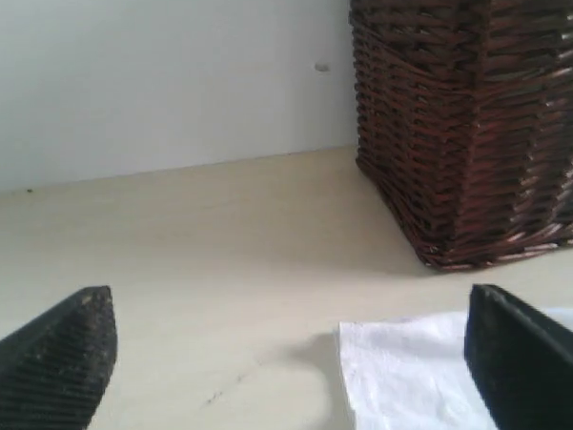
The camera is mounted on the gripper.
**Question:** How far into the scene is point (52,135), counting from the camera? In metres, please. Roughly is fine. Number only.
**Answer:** 0.59

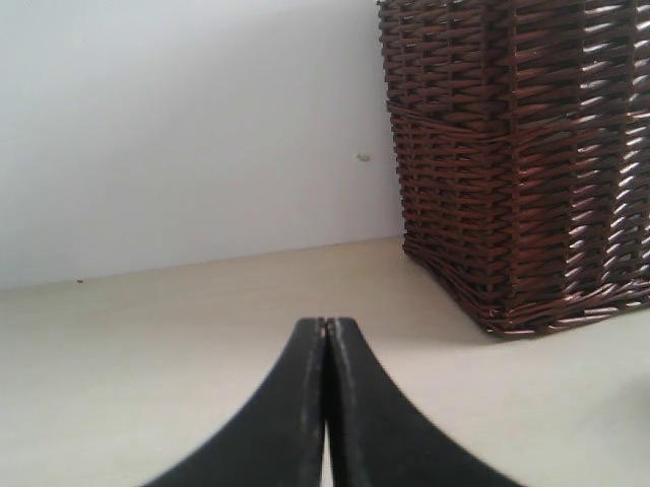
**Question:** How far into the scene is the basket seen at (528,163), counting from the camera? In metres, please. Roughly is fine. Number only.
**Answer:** 0.40

